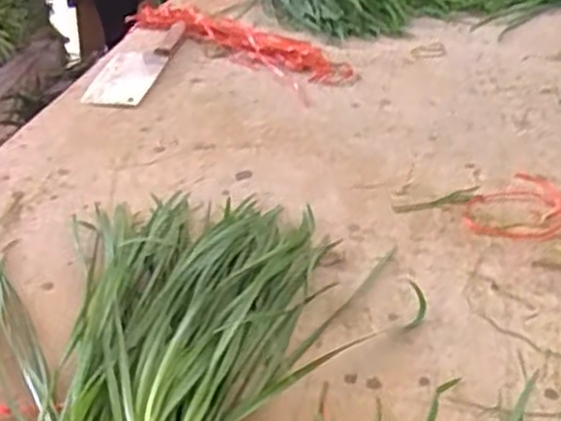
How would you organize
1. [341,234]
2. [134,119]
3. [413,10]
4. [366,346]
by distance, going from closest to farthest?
[366,346] → [341,234] → [134,119] → [413,10]

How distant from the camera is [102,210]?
0.823 meters

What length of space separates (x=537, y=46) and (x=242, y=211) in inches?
25.76

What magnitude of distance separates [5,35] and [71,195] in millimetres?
1014

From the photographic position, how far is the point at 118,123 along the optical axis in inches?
40.17

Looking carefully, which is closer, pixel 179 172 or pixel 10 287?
pixel 10 287

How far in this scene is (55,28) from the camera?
78.63 inches

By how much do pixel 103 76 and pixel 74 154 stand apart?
225mm

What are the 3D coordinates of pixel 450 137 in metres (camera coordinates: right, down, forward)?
(0.211, -0.090, 0.978)

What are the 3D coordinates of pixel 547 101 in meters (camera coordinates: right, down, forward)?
(0.357, -0.146, 1.063)

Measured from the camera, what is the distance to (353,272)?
29.19 inches

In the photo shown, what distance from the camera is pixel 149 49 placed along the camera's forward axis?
1.238 metres

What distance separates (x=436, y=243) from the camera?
0.788 metres

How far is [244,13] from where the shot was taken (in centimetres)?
139.3

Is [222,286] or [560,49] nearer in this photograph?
[222,286]

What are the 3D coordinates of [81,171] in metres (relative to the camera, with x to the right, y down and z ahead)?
(-0.237, -0.046, 0.903)

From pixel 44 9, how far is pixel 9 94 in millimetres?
324

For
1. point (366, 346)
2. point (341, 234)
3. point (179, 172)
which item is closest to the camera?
point (366, 346)

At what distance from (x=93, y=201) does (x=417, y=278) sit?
0.363 metres

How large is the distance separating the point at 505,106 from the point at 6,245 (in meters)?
0.670

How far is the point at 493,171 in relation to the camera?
35.53 inches

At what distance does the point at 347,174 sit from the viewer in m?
0.903

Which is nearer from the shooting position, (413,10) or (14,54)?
(413,10)
